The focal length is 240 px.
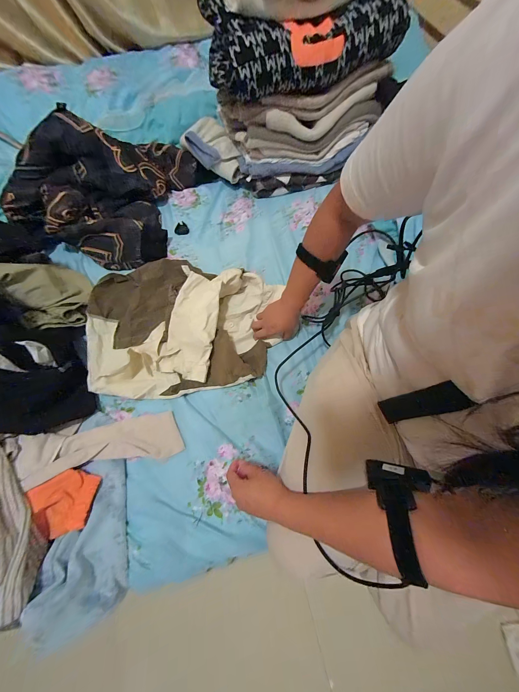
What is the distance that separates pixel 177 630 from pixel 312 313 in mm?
699

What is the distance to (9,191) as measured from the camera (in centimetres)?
60.2

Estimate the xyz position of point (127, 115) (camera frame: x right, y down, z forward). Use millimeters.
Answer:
(-375, -656, 690)

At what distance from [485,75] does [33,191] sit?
86.6 cm

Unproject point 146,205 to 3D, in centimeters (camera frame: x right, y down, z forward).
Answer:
(-32.1, -39.8, 68.6)

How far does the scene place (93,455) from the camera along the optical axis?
46.6cm

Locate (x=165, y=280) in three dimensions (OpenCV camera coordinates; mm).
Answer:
(-240, -167, 620)

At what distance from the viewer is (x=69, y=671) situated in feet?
1.297

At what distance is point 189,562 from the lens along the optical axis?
1.371 feet

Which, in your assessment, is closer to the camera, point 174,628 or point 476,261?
point 476,261

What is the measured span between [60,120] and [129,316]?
1.575 ft

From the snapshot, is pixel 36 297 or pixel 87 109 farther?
pixel 87 109

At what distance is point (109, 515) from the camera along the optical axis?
0.441 metres

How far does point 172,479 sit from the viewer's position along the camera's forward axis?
1.564 feet

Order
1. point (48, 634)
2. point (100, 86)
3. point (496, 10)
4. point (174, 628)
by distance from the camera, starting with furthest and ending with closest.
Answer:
1. point (100, 86)
2. point (174, 628)
3. point (48, 634)
4. point (496, 10)

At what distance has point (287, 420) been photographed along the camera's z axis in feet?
1.681

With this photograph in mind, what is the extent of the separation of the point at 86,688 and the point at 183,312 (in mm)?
650

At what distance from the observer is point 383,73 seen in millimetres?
600

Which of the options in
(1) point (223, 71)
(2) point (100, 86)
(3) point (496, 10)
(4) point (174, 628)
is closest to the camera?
(3) point (496, 10)

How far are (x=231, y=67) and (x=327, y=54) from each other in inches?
8.51

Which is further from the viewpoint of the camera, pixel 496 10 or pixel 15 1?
pixel 15 1

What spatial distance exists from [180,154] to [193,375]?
67.9 cm

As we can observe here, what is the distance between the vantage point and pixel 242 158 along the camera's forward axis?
0.660 m
